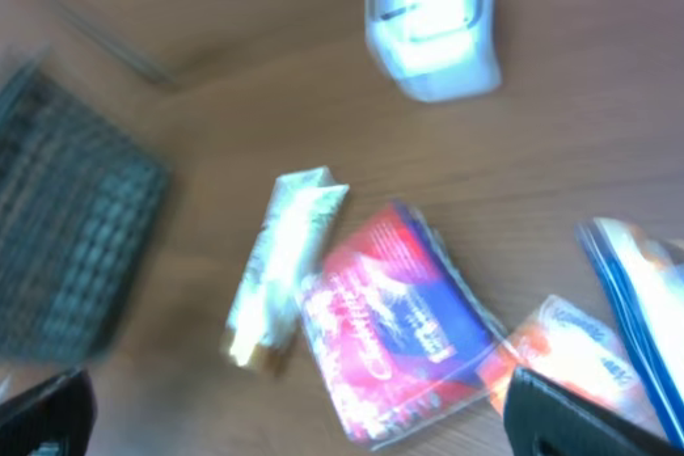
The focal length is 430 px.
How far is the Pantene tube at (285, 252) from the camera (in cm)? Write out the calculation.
Real size ≈ 23.4 cm
Edges: (243, 366), (318, 168)
Size in the image = √((318 - 243)² + (366 - 168)²) = 212 px
Distance from the camera = focal length × real size / size in the image = 430 × 23.4 / 212 = 47.5 cm
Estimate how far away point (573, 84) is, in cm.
35.4
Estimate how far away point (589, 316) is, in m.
0.275
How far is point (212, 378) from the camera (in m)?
0.470
